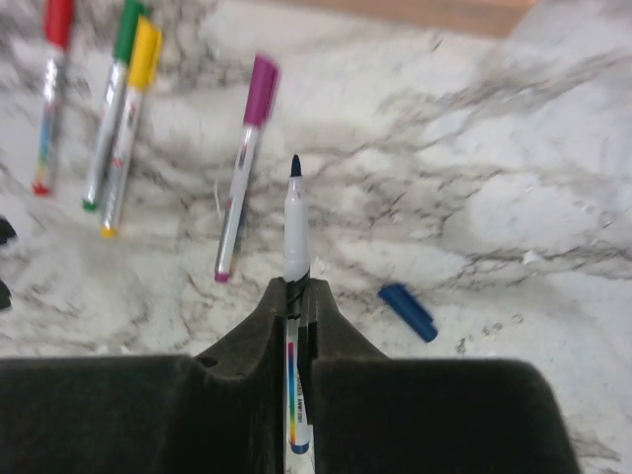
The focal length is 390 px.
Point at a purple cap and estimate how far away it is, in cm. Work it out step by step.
Location: (264, 69)
Endpoints: (255, 125), (267, 58)
Apparent size = sqrt((267 - 255)^2 + (125 - 58)^2) = 68 px
Physical size ≈ 3.9 cm
Depth = focal length * physical size / apparent size = 390 * 3.9 / 68 = 22.4 cm
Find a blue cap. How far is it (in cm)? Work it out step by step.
Location: (396, 295)
Endpoints: (386, 286), (436, 335)
Apparent size = sqrt((436 - 386)^2 + (335 - 286)^2) = 70 px
Physical size ≈ 4.1 cm
Depth = focal length * physical size / apparent size = 390 * 4.1 / 70 = 22.8 cm
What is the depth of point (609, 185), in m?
0.208
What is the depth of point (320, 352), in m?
0.079
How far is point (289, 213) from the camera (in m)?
0.131
